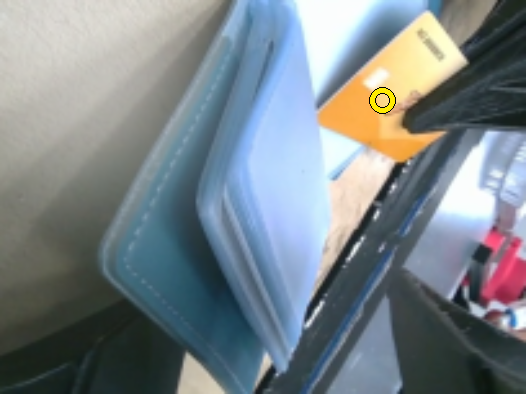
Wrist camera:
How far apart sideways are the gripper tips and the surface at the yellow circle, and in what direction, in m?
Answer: 0.036 metres right
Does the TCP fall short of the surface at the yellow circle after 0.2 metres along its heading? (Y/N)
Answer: N
